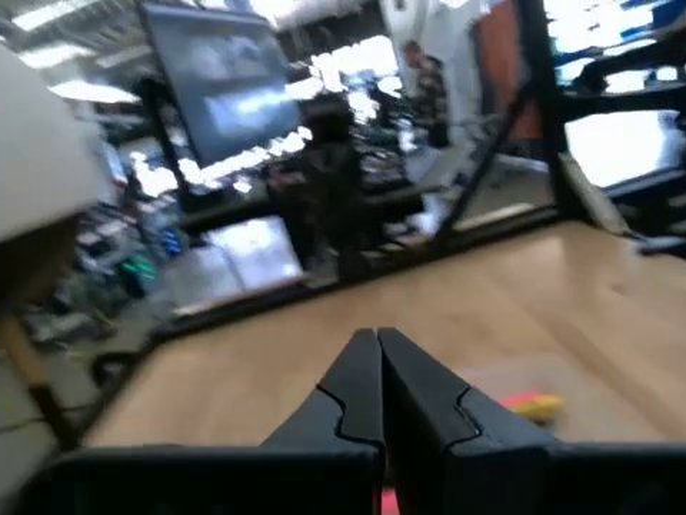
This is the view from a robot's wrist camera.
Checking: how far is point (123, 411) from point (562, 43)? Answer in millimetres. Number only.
787

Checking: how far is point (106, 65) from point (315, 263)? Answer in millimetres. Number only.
4046

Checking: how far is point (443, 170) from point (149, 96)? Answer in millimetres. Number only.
785

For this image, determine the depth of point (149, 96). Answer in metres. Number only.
1.204

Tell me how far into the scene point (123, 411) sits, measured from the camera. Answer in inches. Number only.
23.2

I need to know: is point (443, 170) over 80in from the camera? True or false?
False.

